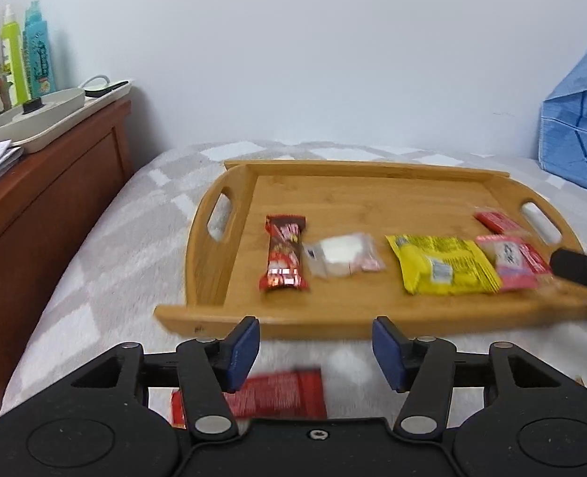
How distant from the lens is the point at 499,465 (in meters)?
0.042

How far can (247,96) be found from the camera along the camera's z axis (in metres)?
0.591

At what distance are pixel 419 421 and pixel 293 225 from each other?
0.262 meters

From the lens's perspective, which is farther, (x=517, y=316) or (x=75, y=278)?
(x=75, y=278)

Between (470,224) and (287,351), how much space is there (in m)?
0.240

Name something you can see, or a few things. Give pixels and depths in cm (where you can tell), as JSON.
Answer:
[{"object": "pink packet", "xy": [512, 260], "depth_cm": 25.4}, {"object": "clear white packet", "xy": [343, 255]}, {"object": "wooden nightstand", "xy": [33, 210], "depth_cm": 30.9}, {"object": "red packet", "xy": [498, 222], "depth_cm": 32.3}, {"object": "brown chocolate bar", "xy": [285, 260], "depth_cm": 27.7}, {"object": "yellow packet", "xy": [444, 264], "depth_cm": 25.7}]

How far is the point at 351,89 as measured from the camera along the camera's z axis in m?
0.583

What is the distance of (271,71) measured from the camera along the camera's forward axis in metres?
0.565

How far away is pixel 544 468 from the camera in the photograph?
0.038 m

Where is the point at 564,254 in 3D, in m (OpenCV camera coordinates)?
(0.162, 0.010, 0.165)

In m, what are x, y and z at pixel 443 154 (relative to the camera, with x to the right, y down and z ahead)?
(0.274, -0.155, 0.590)

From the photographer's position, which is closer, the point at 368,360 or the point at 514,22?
the point at 368,360

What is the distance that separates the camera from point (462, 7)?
0.475 m

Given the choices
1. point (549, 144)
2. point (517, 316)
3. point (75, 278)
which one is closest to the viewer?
point (517, 316)

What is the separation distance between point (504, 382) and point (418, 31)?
24.44 inches

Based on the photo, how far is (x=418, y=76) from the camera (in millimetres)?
562

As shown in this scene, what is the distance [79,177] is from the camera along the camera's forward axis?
40.3 centimetres

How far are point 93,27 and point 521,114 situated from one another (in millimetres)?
871
